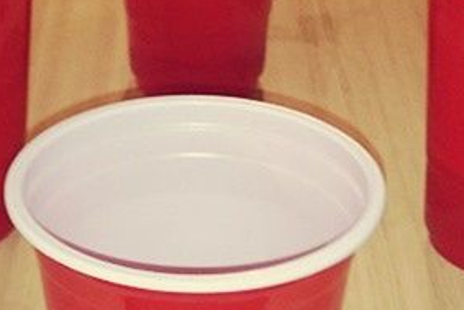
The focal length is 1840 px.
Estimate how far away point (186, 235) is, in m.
0.562
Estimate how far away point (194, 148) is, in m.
0.548
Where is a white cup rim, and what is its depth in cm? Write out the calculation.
Position in the image: (199, 279)
Edge pixels: (5, 197), (382, 197)
Apparent size = 382 - 5 = 377 px
Real size ≈ 9.9 cm
Distance = focal length · real size / apparent size = 1840 · 9.9 / 377 = 48.3 cm
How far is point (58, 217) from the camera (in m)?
0.531
